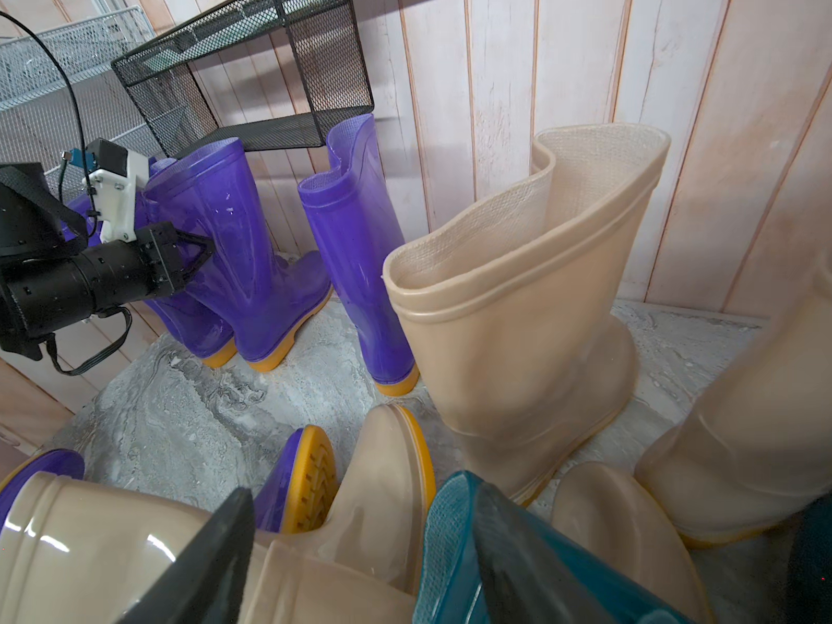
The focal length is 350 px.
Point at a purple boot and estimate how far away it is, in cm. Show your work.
Location: (263, 294)
Endpoints: (176, 162), (295, 334)
Size in the image = sqrt((295 - 176)^2 + (334 - 162)^2) = 209 px
Real size ≈ 27.0 cm
Depth = focal length * real size / size in the image = 350 * 27.0 / 209 = 45.2 cm
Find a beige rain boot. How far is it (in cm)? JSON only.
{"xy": [607, 514], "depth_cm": 24.7}
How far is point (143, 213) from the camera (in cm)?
35.9
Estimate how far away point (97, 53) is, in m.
0.529
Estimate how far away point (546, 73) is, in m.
0.373
